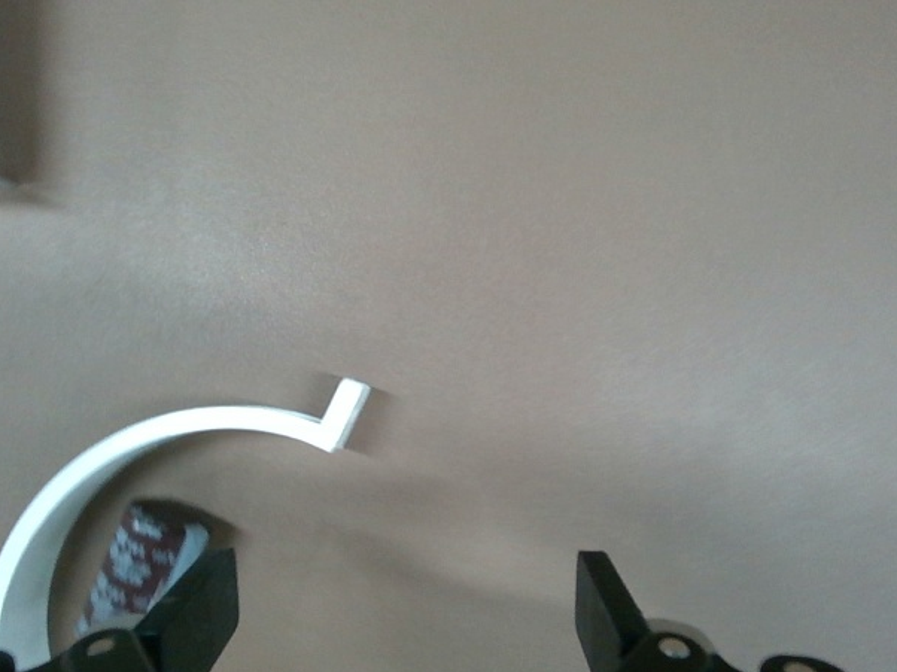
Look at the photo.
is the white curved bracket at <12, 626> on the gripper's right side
No.

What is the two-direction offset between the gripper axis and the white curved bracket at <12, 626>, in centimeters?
13.8 to the left, 3.1 down

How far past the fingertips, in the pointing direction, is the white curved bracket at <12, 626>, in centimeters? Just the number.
3.1

